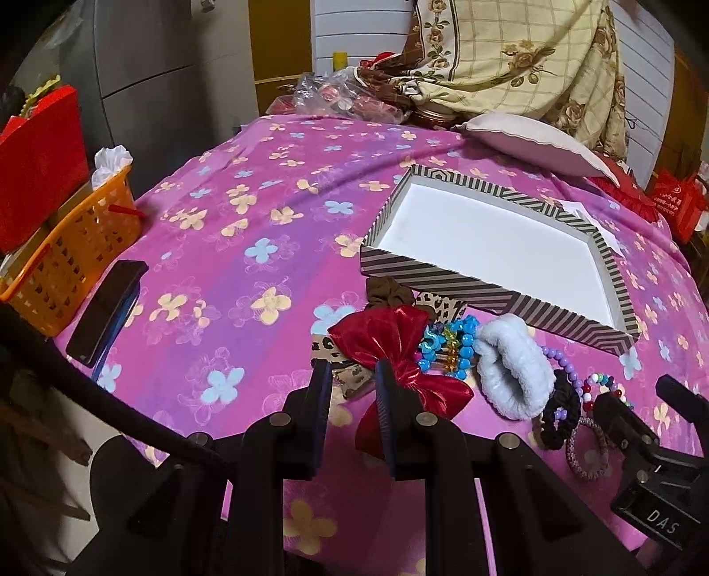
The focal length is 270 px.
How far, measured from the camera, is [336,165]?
411 millimetres

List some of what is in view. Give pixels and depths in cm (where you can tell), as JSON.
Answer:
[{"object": "dark phone", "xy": [106, 305]}, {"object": "striped box", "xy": [425, 275], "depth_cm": 24.2}, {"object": "white fluffy scrunchie", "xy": [514, 367], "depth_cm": 16.4}, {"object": "orange basket", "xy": [66, 262]}, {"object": "red bow", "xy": [390, 341], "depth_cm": 17.9}]

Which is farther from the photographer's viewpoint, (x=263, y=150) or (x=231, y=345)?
(x=263, y=150)

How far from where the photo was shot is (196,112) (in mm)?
953

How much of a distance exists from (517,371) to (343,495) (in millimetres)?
147

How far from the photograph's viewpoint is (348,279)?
0.899 ft

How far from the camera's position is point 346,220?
34.3cm

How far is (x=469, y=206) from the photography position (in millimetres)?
367

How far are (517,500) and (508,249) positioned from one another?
32.7 centimetres

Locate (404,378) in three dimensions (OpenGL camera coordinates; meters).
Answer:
(0.032, -0.052, -0.169)

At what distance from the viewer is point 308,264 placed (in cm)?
28.9

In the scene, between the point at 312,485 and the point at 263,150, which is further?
the point at 263,150

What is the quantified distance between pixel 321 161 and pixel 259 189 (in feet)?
0.480

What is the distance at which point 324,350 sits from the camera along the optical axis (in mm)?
203

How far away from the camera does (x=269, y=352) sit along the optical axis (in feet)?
0.720

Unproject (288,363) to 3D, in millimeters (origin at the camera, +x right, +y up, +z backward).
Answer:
(-55, -54, -214)

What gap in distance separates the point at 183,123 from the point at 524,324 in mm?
1472

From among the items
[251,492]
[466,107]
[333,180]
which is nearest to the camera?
[251,492]
